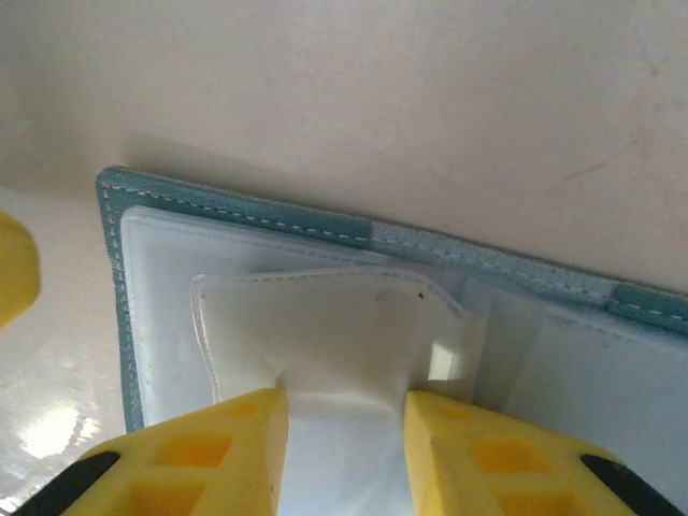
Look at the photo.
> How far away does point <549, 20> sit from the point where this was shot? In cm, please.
~5.9 centimeters
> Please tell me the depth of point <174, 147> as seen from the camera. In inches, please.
~3.5 inches
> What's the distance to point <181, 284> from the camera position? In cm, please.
~9.7 centimeters
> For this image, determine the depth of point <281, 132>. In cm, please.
~7.9 centimeters
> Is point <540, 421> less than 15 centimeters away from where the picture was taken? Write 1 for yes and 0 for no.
1
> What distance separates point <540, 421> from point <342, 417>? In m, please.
~0.043 meters
